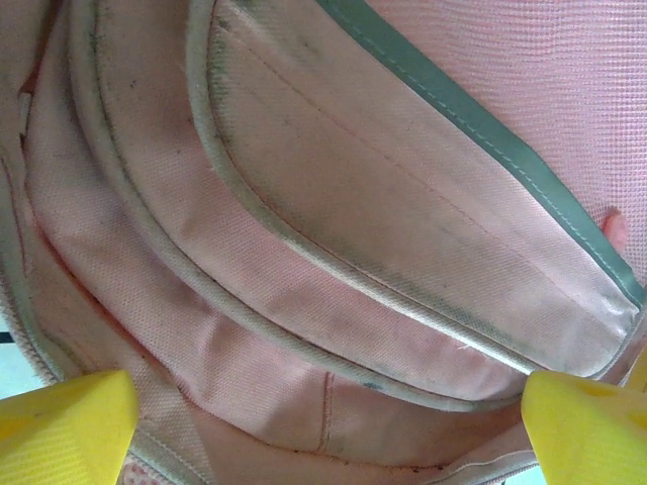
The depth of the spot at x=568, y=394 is 0.08 metres.
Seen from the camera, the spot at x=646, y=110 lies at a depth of 0.15 metres.
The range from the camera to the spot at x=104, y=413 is 0.09 metres.
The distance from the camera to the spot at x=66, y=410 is 0.07 metres.
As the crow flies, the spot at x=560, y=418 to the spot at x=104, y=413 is 0.10 metres.
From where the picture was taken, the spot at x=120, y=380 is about 0.09 metres away.
